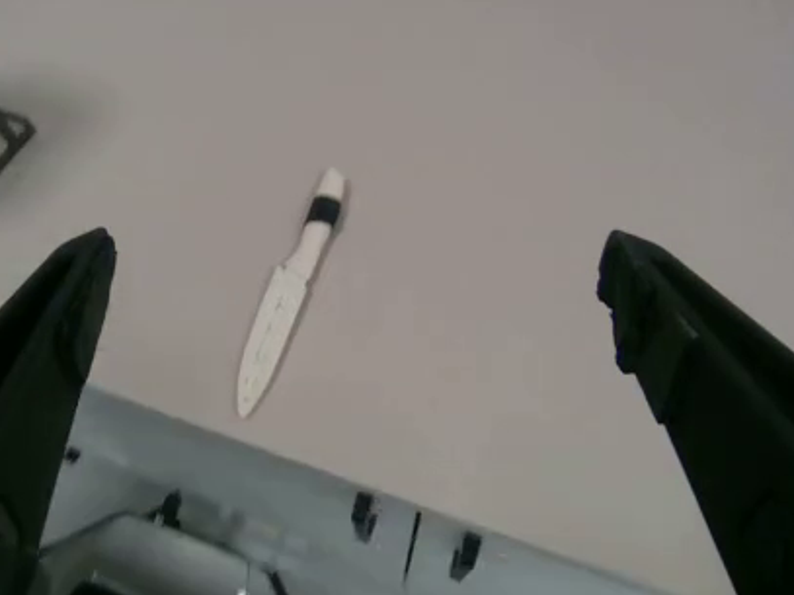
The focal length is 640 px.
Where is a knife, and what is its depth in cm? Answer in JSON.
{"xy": [291, 274], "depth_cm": 43.7}
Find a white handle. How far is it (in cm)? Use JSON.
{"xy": [330, 190], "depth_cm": 46.6}
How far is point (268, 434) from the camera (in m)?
0.40
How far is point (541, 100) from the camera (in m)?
0.49
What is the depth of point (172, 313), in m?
0.44
